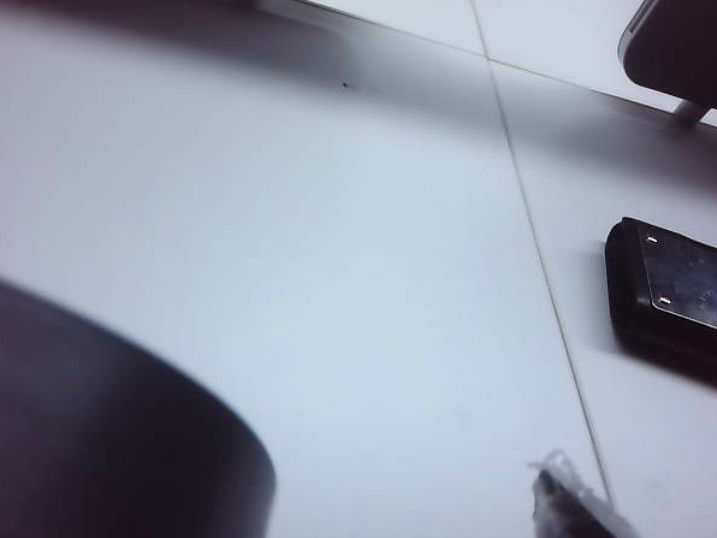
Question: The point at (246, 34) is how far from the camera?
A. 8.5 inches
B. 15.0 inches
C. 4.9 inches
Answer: B.

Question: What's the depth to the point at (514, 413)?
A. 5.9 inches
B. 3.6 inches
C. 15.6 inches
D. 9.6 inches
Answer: D.

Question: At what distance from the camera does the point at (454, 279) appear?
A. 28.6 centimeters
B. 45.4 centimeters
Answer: A.

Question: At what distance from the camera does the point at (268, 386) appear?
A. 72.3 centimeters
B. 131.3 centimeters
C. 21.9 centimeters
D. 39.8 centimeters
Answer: C.

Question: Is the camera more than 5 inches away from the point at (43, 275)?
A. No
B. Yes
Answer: B.

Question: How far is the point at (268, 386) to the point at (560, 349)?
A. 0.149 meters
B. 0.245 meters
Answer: A.

